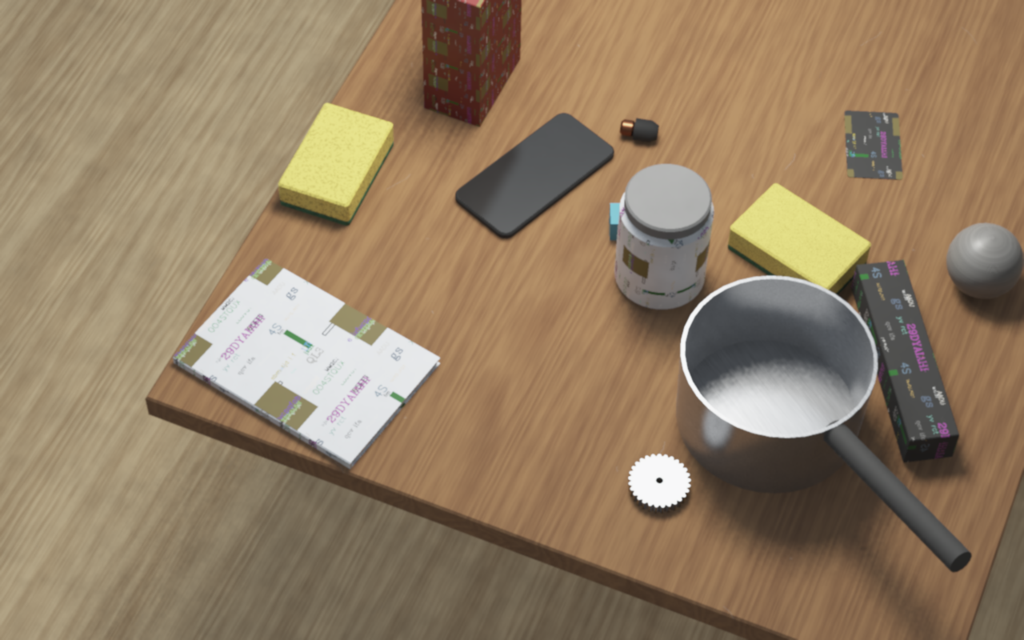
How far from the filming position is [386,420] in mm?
1940

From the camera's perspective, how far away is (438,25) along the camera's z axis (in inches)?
81.08

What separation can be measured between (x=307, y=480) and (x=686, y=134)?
82.4 cm

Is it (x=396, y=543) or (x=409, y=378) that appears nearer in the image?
(x=409, y=378)

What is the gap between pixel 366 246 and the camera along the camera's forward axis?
2066 mm

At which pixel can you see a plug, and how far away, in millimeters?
(640, 130), 2129 millimeters

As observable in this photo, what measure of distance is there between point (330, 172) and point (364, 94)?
0.439 feet

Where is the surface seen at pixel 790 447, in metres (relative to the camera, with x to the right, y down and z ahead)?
(0.236, 0.108, 1.848)

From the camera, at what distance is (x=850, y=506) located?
1.906 meters

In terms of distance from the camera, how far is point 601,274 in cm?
205.0

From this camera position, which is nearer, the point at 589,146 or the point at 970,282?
the point at 970,282

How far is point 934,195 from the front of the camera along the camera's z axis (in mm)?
2111

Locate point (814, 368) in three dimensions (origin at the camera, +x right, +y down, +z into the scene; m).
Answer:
(0.276, 0.044, 1.986)

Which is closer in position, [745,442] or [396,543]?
[745,442]

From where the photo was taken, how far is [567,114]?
2.155m

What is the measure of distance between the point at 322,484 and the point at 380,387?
2.624 ft

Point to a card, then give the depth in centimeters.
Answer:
[873, 145], 214.6 centimeters

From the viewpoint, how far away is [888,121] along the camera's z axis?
2.165 metres

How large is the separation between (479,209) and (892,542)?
508mm
